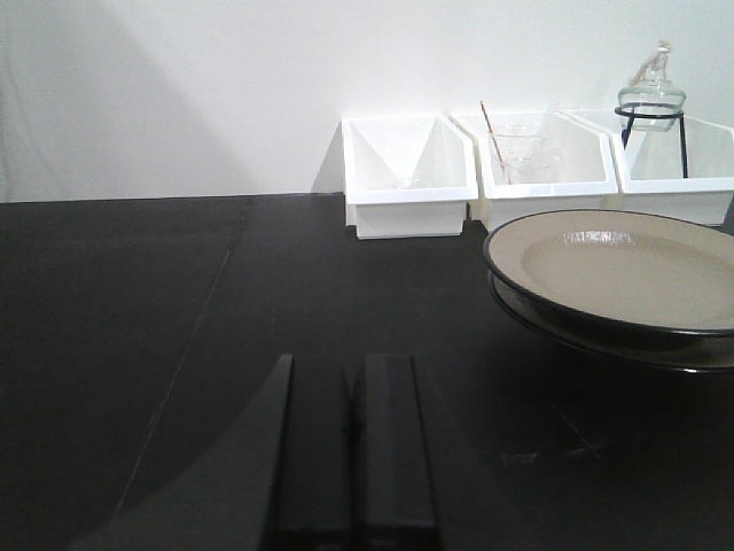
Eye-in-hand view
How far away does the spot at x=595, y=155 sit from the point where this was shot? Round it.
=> 27 inches.
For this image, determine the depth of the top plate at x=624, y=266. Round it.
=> 19 inches.
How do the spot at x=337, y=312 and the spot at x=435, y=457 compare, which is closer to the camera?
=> The spot at x=435, y=457.
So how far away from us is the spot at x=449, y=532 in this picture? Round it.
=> 3 inches.
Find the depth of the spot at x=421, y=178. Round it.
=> 34 inches.
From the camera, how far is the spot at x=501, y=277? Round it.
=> 17 inches.
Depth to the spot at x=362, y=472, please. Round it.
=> 3 inches.
